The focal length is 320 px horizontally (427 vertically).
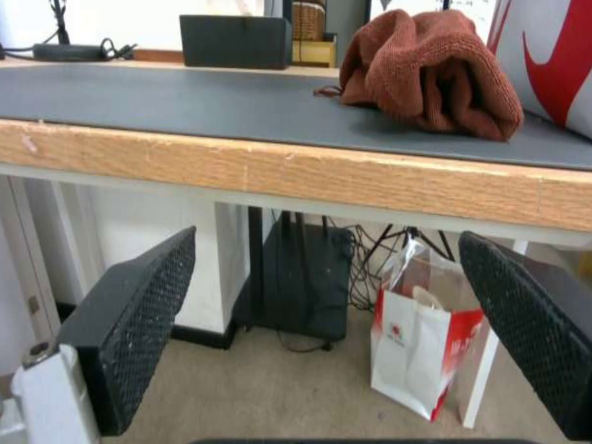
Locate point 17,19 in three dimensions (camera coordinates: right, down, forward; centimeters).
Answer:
(-78.8, -42.9, 89.9)

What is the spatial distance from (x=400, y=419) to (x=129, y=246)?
95.2cm

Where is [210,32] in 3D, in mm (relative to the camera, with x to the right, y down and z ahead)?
(-177, -297, 656)

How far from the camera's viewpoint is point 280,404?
953 millimetres

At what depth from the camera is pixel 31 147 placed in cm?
21.7

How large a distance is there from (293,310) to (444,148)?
39.85 inches

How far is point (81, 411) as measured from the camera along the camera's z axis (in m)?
0.061

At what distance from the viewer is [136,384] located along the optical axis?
0.079m

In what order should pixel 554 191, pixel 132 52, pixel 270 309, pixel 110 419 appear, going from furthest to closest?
pixel 270 309, pixel 132 52, pixel 554 191, pixel 110 419

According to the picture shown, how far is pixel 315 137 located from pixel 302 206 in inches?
1.35

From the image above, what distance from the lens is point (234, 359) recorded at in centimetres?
108.8

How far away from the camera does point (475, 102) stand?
0.668 ft

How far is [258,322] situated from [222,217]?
314mm

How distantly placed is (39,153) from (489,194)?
286 millimetres

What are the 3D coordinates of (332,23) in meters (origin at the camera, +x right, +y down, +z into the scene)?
(0.285, -1.151, 2.422)

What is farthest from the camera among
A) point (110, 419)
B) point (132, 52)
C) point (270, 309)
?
point (270, 309)

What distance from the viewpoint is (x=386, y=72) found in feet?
0.623

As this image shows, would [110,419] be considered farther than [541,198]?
No

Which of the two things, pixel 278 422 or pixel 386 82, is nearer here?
pixel 386 82

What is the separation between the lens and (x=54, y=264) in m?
1.141

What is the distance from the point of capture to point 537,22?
10.36 inches

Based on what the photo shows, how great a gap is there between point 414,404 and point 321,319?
0.357 metres

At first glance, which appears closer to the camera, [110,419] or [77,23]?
[110,419]
